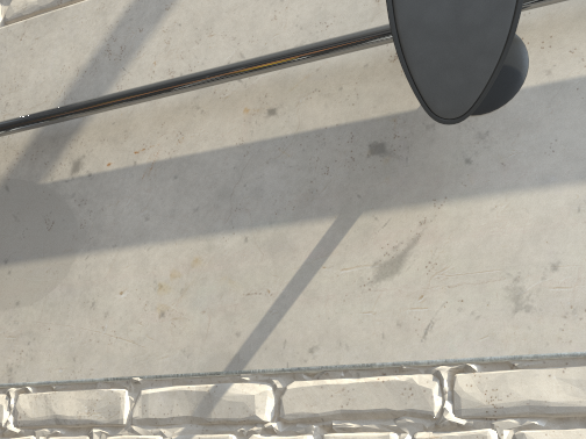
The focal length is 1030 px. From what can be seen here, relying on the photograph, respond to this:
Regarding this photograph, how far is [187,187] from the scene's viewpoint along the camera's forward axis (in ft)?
5.80

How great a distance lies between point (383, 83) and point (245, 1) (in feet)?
1.13

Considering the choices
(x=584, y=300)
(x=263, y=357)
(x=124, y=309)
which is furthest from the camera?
(x=124, y=309)

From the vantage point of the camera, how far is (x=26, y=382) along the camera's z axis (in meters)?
1.82

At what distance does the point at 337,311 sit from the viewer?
1555 mm

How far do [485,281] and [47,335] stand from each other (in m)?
0.81

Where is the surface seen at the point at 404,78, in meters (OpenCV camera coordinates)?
(0.17, -0.22, 1.62)

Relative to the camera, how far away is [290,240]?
5.36 feet

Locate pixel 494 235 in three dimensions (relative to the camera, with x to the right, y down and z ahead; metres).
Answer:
(0.28, 0.02, 1.47)

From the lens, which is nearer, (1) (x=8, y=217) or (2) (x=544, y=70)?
(2) (x=544, y=70)

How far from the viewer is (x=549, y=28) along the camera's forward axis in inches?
59.8

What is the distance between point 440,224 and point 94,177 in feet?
2.28

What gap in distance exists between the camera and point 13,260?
1.93m

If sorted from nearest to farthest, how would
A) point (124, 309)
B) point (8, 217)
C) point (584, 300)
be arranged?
point (584, 300)
point (124, 309)
point (8, 217)

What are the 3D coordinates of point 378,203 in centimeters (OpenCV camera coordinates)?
(13, -2, 157)

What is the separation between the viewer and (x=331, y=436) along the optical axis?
1.50 metres

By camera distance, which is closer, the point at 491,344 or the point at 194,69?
the point at 491,344

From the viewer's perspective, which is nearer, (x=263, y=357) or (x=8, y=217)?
(x=263, y=357)

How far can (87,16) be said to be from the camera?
6.66 ft

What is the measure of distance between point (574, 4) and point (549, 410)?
58cm

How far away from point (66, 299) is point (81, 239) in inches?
4.4

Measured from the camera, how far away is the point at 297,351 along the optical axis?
1568 millimetres

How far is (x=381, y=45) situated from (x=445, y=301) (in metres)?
0.44
